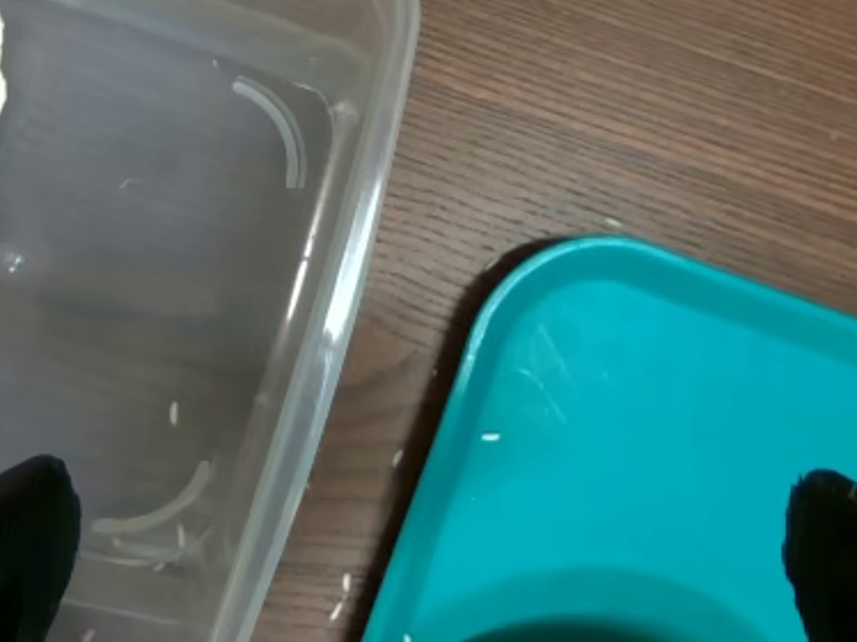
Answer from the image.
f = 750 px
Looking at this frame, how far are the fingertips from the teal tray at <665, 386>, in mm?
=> 186 mm
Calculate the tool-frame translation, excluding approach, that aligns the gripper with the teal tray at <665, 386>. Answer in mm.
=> right: 82 mm, down: 90 mm
